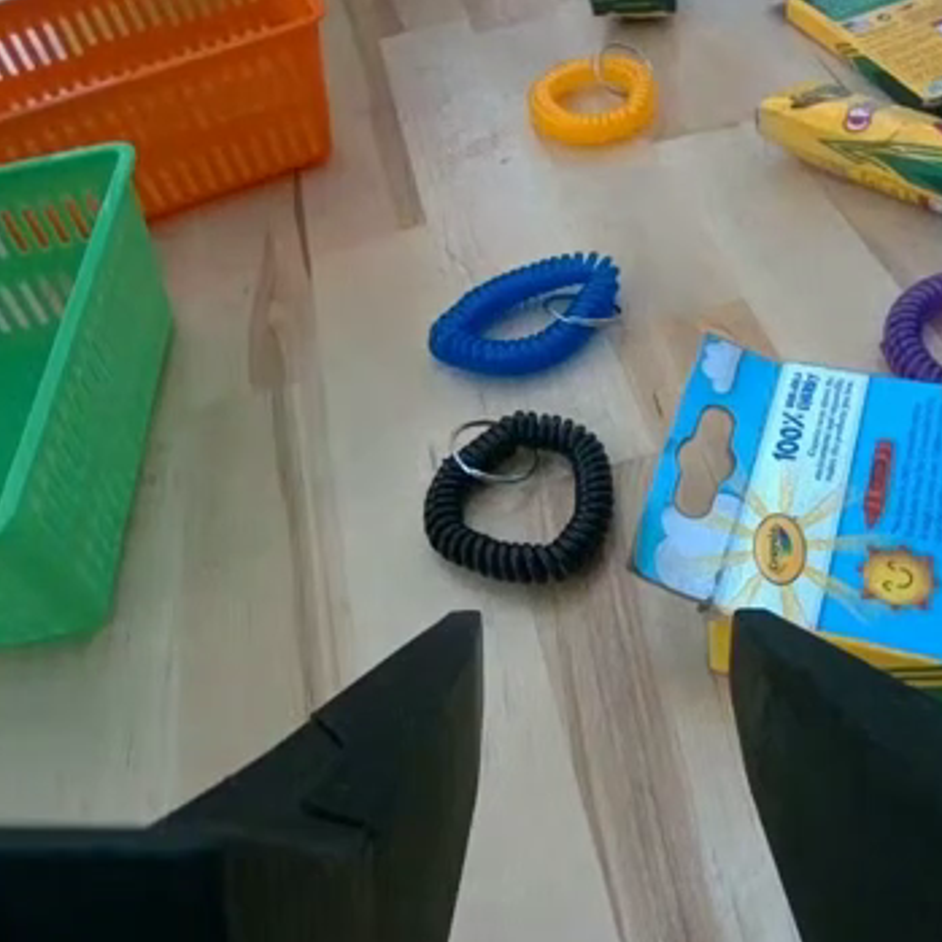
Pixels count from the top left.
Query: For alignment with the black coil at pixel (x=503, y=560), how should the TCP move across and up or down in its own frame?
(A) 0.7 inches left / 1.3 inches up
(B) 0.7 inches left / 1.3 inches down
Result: (B)
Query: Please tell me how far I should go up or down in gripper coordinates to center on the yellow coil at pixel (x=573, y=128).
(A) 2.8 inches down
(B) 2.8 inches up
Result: (B)
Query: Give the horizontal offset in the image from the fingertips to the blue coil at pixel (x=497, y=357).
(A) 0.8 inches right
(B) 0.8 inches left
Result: (B)
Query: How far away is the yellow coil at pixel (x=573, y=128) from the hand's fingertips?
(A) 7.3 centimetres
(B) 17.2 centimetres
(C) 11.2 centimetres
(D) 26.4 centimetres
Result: (D)
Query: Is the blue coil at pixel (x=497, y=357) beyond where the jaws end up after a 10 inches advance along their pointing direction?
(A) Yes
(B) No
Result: (B)
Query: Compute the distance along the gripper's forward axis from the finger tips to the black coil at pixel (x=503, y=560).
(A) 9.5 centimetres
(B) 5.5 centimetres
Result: (A)
